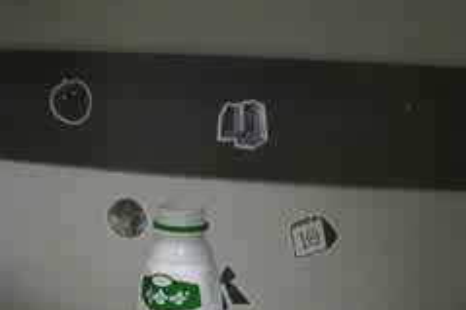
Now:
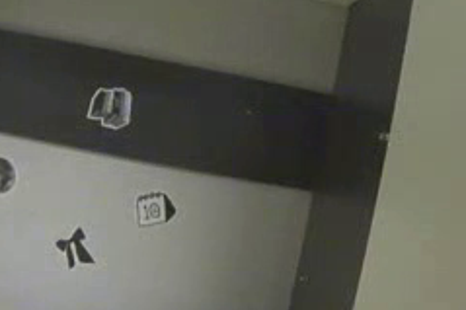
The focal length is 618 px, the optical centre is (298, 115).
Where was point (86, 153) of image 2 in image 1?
[224, 180]
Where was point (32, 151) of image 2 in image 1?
[161, 186]
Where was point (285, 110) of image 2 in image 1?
[456, 101]
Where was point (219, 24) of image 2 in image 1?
[357, 6]
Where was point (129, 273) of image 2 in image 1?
out of view
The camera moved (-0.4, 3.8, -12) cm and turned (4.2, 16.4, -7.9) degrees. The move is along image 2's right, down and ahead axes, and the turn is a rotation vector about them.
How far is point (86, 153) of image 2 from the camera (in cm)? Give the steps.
Same point in image 1: (224, 180)
Lens distortion: too large to triangulate
Estimated depth ≈ 59.6 cm
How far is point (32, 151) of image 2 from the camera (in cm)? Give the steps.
Same point in image 1: (161, 186)
Lens distortion: too large to triangulate
Estimated depth ≈ 58.3 cm
